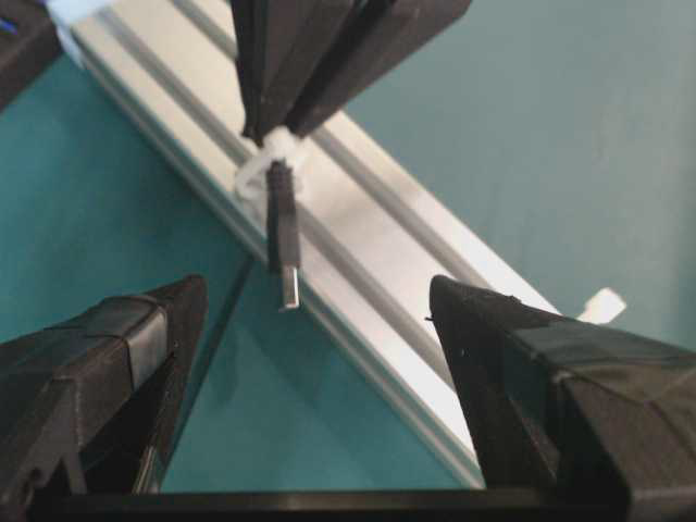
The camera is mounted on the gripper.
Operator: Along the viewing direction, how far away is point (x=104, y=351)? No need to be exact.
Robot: 10 centimetres
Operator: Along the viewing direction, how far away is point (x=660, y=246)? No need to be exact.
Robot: 27 centimetres
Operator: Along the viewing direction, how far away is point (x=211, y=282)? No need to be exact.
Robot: 26 centimetres
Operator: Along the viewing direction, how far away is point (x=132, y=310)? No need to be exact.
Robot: 12 centimetres
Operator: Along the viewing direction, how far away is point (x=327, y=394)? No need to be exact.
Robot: 24 centimetres
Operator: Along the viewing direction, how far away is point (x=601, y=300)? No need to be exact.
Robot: 18 centimetres
